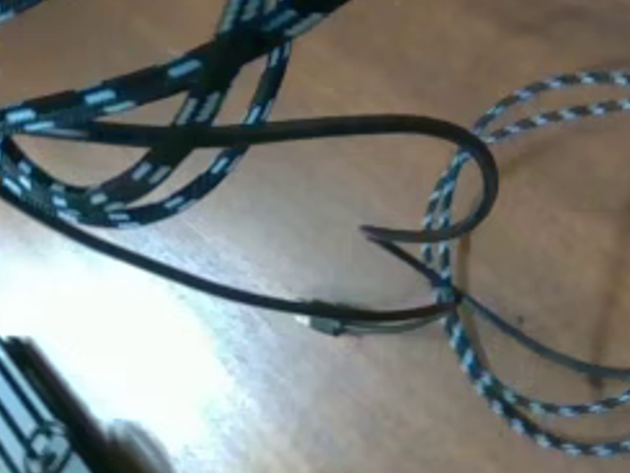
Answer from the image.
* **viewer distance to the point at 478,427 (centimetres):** 39
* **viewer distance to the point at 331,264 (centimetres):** 44
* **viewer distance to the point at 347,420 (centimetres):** 42
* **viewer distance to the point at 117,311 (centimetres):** 51
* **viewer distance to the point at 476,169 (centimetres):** 41
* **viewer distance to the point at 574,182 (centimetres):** 38
